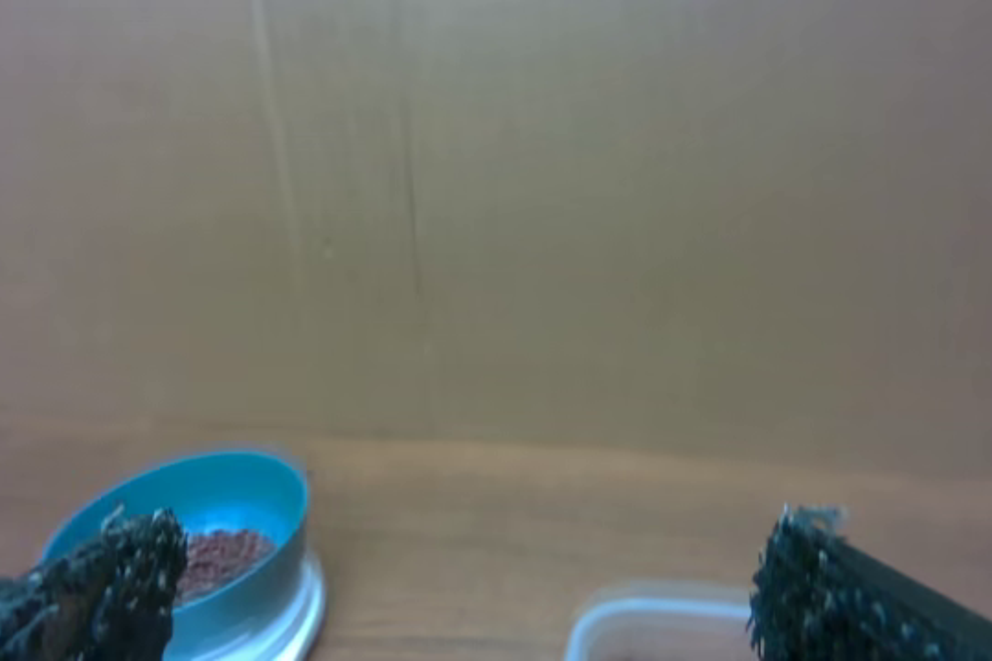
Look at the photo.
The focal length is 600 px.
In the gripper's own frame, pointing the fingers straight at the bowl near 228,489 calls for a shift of 20.3 centimetres to the left and 24.7 centimetres down.
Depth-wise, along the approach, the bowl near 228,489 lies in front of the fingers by 30.9 centimetres.
